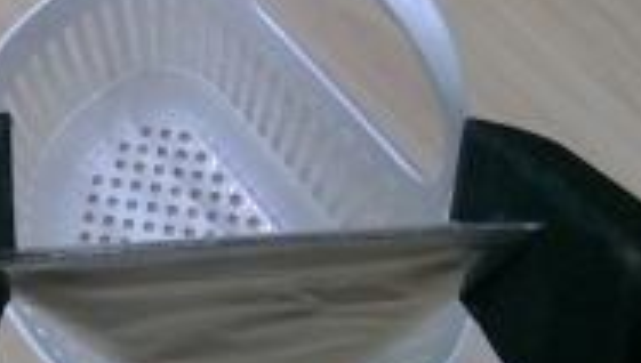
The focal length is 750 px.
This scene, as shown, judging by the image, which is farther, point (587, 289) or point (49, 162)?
point (49, 162)

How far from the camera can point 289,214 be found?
1.008ft

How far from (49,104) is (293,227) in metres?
0.11

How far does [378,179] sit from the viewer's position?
0.24m

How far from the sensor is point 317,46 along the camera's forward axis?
35.0cm

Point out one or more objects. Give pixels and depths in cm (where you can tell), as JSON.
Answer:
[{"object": "white basket", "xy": [121, 49], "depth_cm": 27.6}, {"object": "flat silvery pouch", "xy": [241, 323]}]

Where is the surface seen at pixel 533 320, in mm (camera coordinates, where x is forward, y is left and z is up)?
(91, -23, -15)

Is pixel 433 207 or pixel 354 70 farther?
pixel 354 70

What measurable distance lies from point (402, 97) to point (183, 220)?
0.374ft

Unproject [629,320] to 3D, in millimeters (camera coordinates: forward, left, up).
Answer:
(76, -27, -12)

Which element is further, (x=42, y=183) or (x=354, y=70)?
(x=354, y=70)

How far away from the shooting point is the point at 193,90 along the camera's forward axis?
12.06 inches

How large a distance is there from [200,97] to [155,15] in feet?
0.17

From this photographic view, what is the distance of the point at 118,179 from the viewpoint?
1.023 ft

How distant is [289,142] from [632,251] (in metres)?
0.20

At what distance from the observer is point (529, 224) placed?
0.09m

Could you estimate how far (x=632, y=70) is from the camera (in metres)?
0.37

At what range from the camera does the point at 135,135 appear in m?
0.32
